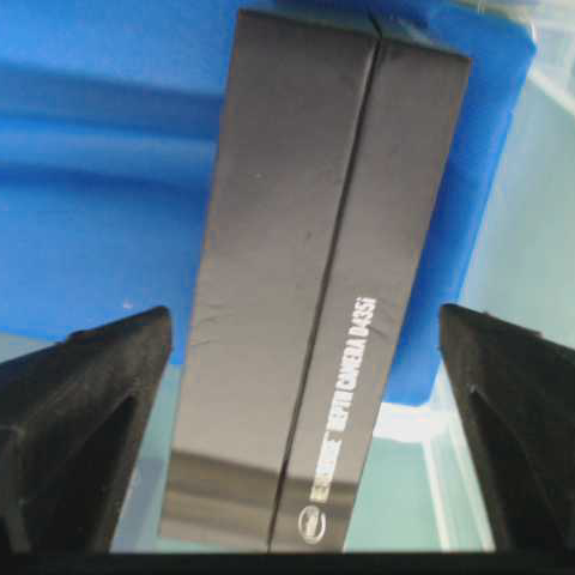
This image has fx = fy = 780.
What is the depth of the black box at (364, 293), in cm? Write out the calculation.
Actual size ≈ 2.0 cm
Edges: (325, 285), (406, 303)
Size in the image = √((406 - 325)² + (303 - 285)²) = 83 px
Distance from the camera = focal length · actual size / size in the image = 780 · 2.0 / 83 = 18.8 cm
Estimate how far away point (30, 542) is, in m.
0.101
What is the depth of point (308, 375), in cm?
20.0
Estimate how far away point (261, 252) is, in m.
0.187
